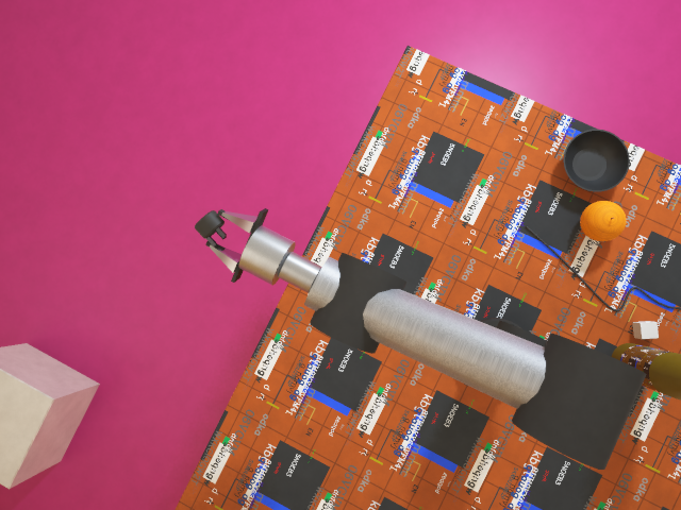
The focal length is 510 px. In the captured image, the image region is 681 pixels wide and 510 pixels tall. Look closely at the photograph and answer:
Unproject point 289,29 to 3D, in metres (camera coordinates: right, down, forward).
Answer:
(-0.210, -0.938, 2.095)

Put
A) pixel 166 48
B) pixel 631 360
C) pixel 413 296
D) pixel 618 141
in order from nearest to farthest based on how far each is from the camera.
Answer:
1. pixel 413 296
2. pixel 631 360
3. pixel 618 141
4. pixel 166 48

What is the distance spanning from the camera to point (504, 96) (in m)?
1.10

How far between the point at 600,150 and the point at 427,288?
1.534 feet

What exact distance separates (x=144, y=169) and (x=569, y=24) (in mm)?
1817

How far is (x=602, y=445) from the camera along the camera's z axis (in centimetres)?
54.2

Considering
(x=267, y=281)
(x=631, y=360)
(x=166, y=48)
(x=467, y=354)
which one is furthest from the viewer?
(x=166, y=48)

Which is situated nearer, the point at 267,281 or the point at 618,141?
the point at 267,281

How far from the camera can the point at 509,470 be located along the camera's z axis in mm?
1047

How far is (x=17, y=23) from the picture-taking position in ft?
7.21

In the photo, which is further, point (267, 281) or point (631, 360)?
point (631, 360)

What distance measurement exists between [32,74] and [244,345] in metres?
1.49

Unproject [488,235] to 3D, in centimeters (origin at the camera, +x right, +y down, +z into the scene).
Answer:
(31.8, -4.2, 108.1)

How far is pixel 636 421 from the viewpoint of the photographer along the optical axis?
40.64 inches

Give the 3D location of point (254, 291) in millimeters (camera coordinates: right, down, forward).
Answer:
(-345, 148, 2035)

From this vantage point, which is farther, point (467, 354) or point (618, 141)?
point (618, 141)

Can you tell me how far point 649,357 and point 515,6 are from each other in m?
1.63

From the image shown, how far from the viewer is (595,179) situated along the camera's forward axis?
1.07 meters

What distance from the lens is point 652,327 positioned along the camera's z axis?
1011 millimetres

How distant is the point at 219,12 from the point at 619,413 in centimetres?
214.0

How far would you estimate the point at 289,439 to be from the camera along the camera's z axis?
42.83 inches

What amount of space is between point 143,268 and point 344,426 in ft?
4.37

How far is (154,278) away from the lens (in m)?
2.07
